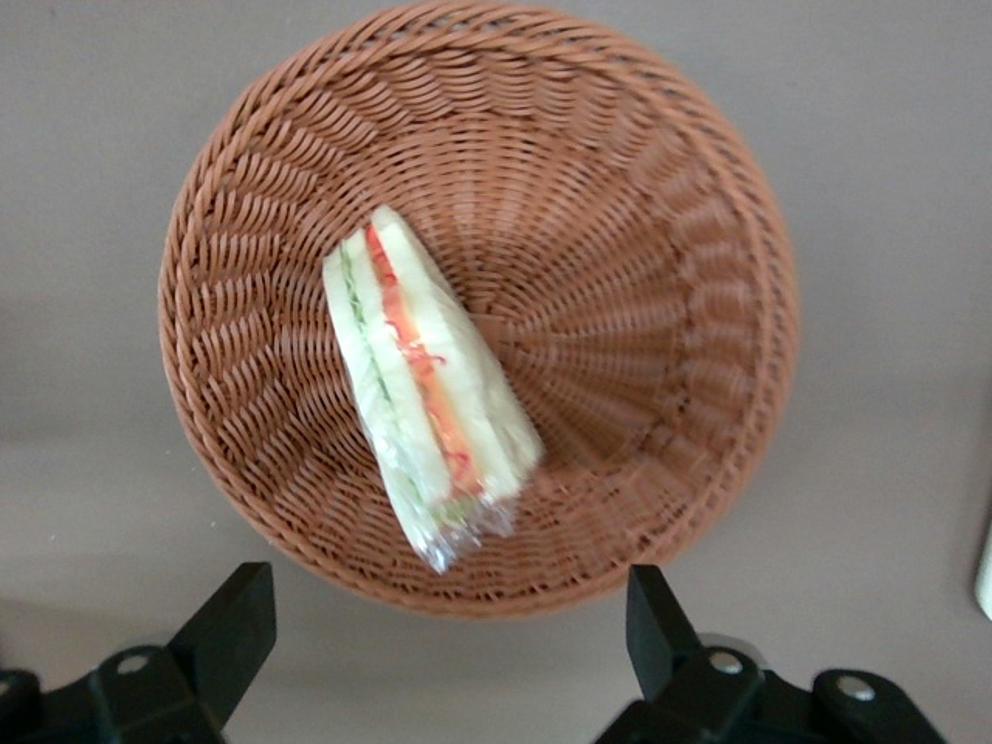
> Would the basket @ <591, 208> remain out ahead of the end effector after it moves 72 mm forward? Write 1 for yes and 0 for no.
1
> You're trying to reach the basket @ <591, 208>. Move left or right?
right
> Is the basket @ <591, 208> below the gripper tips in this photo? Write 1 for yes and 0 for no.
0
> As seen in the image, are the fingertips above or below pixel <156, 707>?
above
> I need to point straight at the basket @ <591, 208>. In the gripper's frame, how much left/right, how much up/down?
58 mm right, 113 mm up
